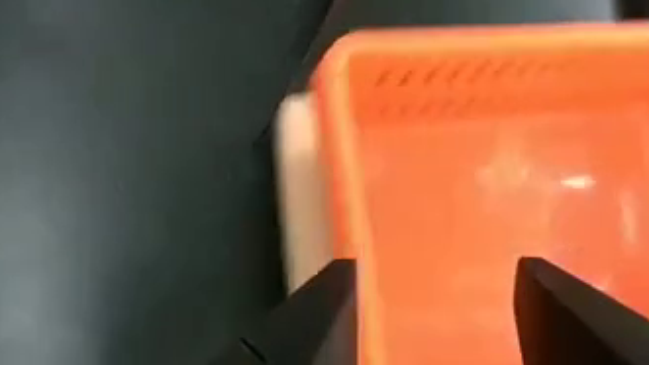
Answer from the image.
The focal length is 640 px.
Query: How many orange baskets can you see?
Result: I can see one orange basket.
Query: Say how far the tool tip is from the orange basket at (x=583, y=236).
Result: About 148 mm
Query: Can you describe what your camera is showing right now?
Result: I see a blurry close view of an orange plastic basket with a pale object beside its left edge, a dark surface around it, and my two dark gripper fingers at the bottom.
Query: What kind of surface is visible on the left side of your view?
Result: It is a dark, mostly plain surface.
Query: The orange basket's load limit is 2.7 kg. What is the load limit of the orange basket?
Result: The orange basket's load limit is 2.7 kg.
